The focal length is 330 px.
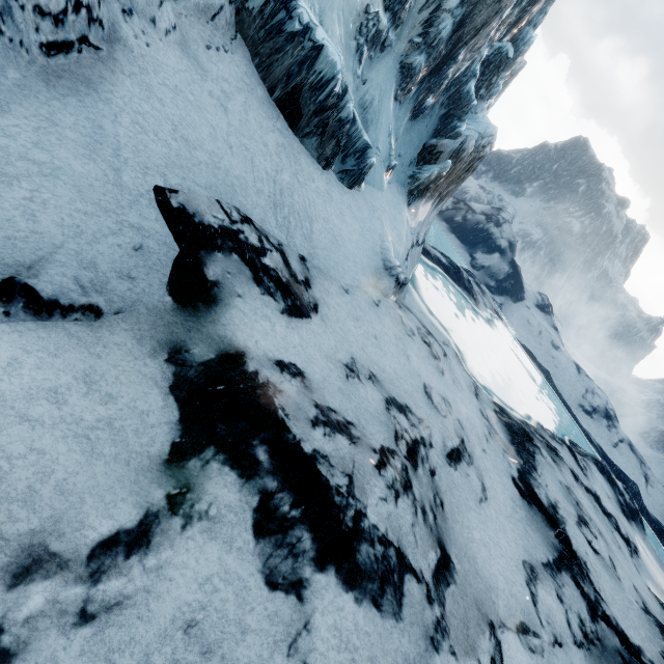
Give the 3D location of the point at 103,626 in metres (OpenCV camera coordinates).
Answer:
(-1.33, 1.71, 1.93)

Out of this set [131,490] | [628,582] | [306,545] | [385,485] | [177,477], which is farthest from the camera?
[628,582]

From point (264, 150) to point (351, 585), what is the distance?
21.1ft

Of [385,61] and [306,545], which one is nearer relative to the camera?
[306,545]

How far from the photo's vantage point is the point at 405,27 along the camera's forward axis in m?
9.35

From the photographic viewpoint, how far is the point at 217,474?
2.83 m

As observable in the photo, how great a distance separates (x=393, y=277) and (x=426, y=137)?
6.79 meters

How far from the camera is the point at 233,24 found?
18.9 feet

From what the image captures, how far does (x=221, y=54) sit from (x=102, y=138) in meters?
3.35

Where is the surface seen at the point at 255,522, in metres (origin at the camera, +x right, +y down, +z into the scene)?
(-0.64, 1.60, 2.79)

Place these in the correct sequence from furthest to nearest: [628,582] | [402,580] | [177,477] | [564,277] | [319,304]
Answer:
[564,277], [628,582], [319,304], [402,580], [177,477]

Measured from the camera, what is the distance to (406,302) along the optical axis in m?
11.1

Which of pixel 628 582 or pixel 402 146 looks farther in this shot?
pixel 402 146

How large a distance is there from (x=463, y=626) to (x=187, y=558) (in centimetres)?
360

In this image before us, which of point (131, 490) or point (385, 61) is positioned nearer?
point (131, 490)

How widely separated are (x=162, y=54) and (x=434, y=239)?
62.5 meters

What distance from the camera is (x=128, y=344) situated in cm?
307

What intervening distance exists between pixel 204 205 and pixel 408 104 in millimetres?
9733

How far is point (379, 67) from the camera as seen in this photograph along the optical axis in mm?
9266

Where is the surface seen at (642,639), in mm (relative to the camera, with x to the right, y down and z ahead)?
(6526, 6461, 6973)

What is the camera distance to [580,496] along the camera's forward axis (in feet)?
37.4

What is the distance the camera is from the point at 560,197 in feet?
251

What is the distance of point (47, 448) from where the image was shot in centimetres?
226
